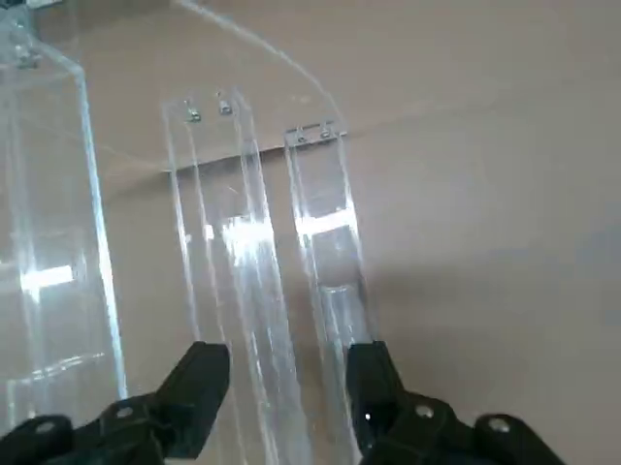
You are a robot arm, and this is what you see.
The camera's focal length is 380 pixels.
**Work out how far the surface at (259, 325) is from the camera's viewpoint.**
30.5 cm

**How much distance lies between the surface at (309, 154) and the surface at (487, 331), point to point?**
19.9 cm

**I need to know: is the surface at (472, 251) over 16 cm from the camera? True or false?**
true

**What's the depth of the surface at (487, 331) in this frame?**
28.7 cm

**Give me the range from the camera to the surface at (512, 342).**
28.4 cm

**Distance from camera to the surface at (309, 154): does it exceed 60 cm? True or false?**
false

